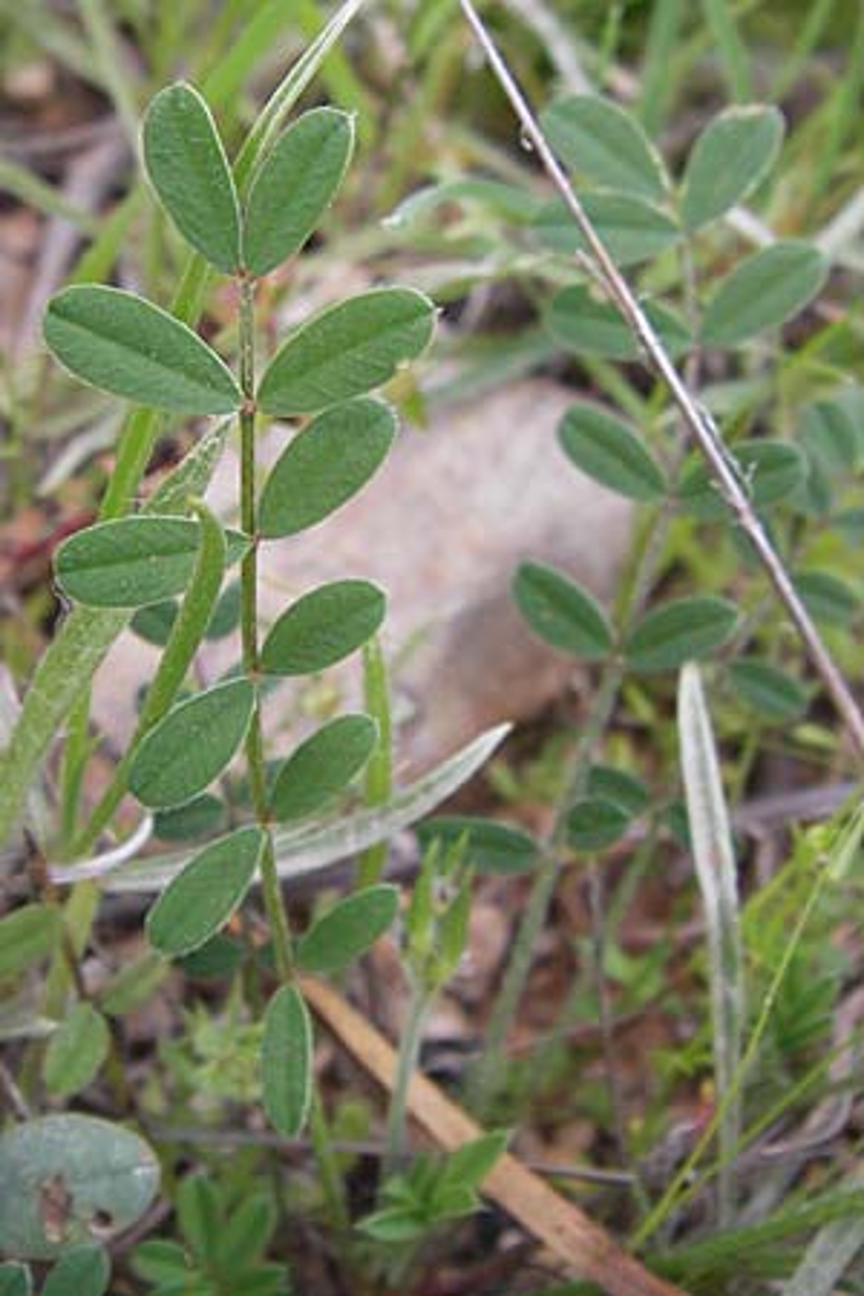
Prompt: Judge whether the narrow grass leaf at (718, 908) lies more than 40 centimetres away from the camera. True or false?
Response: false

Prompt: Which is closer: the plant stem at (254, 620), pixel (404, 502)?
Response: plant stem at (254, 620)

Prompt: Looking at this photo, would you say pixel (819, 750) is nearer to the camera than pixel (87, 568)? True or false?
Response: false

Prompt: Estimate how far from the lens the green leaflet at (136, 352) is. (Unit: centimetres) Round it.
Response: 19

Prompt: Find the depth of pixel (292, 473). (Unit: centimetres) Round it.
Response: 20

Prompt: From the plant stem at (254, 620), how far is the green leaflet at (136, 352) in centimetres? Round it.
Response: 2

